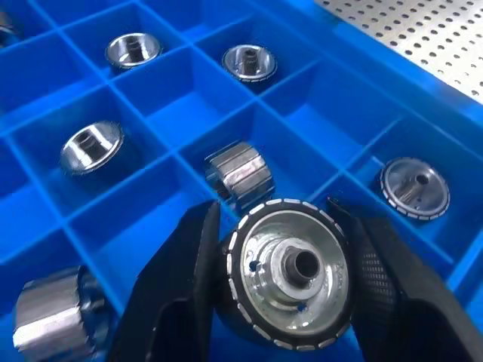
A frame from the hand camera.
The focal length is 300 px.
(1) 92 millimetres of clearance, enough for the metal roller seen at (285, 282)? Reply YES or NO.
Solution: YES
(2) How far does the metal roller seen at (285, 282) lie from the point of view of this shot (millimetres)? Leave out the unit.
Solution: 75
